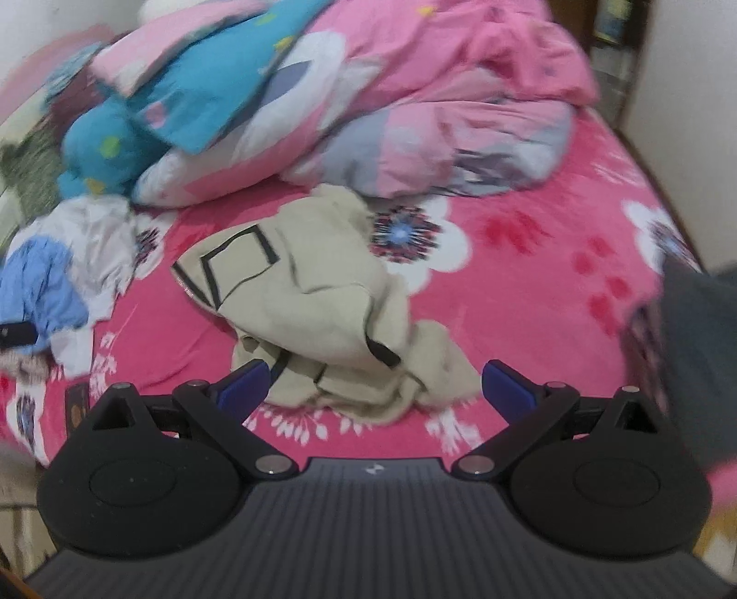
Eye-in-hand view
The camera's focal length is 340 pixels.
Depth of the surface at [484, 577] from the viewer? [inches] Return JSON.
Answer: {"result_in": 1.4}
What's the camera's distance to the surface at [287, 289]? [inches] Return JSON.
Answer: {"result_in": 16.2}
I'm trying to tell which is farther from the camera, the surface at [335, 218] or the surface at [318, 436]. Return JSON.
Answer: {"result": "surface at [335, 218]"}
